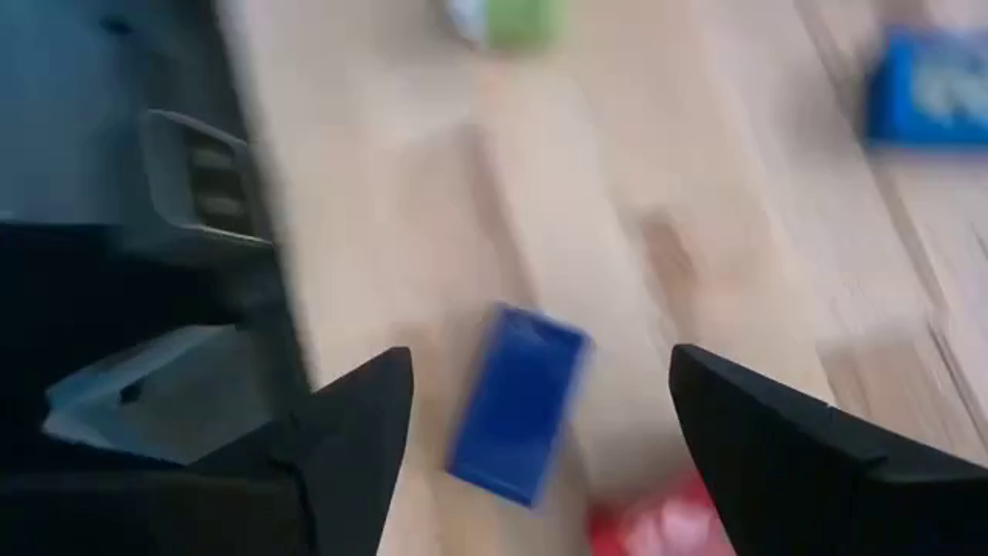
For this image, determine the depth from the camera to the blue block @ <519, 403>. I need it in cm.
Approx. 17 centimeters.

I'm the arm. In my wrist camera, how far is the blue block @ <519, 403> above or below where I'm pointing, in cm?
Down by 5 centimeters.

